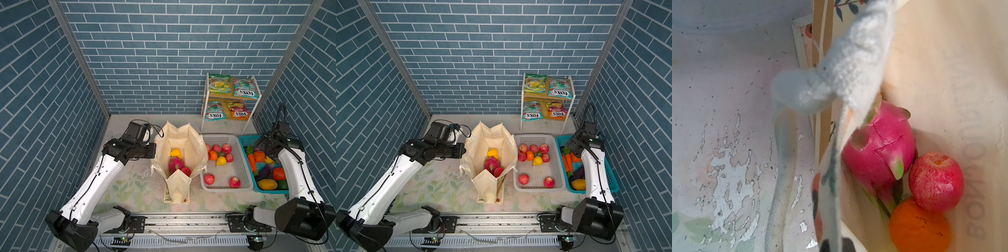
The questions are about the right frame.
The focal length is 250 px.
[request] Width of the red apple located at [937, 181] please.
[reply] 5.3 cm
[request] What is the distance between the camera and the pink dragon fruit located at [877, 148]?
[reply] 24.5 cm
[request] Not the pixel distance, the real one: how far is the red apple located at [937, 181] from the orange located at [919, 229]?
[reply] 4.5 cm
